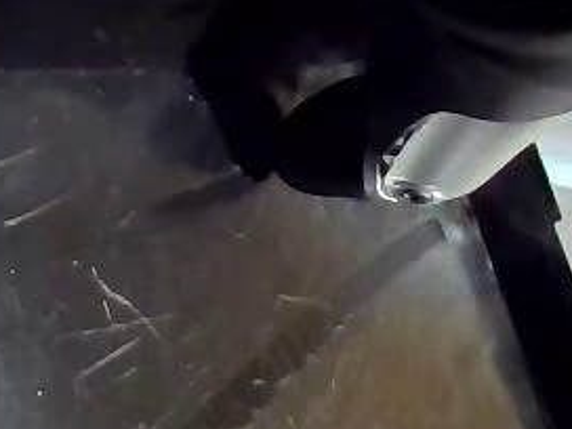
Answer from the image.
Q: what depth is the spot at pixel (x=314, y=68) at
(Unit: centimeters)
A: 10.7 cm
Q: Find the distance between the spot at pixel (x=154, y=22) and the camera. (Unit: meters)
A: 0.092 m
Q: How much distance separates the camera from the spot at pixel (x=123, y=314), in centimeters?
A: 9.0 cm
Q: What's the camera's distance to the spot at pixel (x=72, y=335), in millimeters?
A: 84 mm
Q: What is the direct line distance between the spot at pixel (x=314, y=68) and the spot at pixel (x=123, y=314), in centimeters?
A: 5.1 cm
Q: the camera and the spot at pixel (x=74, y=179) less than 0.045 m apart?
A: No
